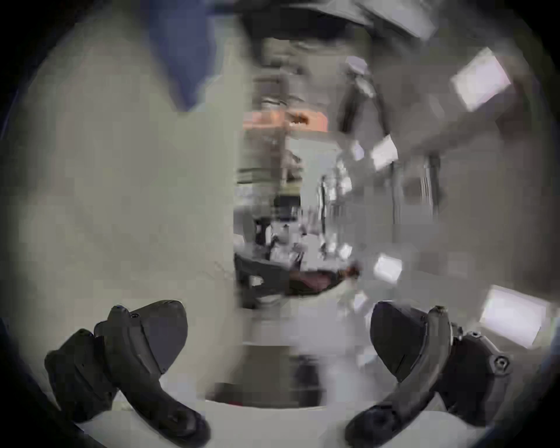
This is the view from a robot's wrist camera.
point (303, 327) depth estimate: 278.2 cm.
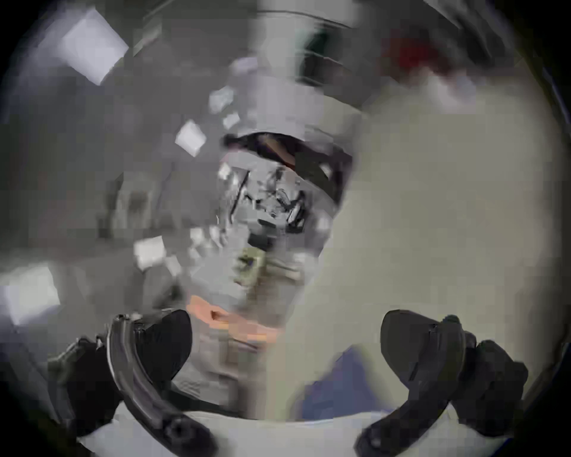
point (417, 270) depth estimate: 34.4 cm.
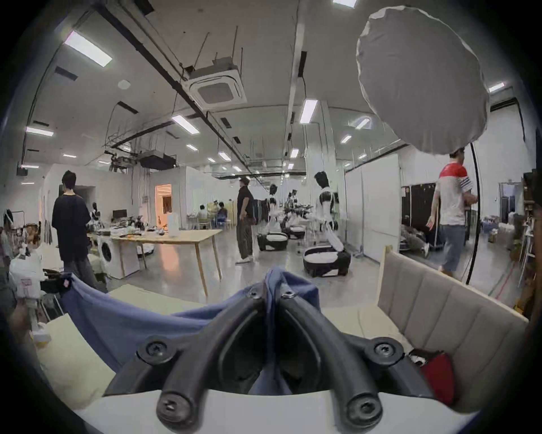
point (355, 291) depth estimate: 168.4 cm.
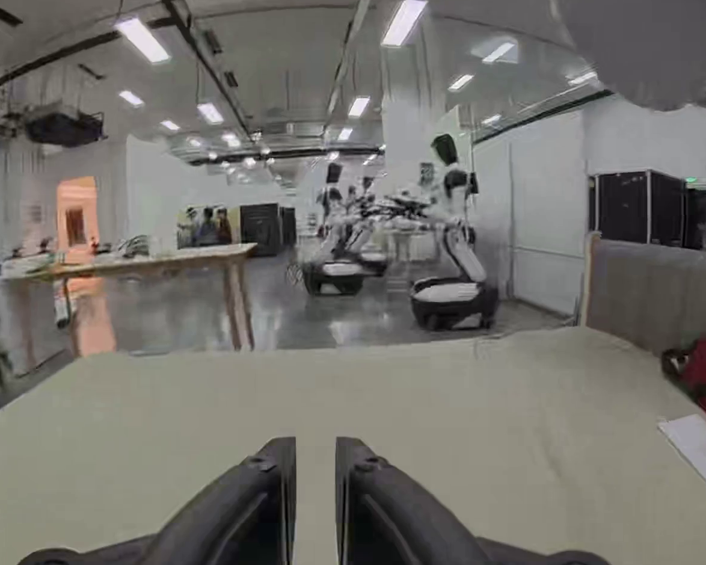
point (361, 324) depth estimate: 298.3 cm.
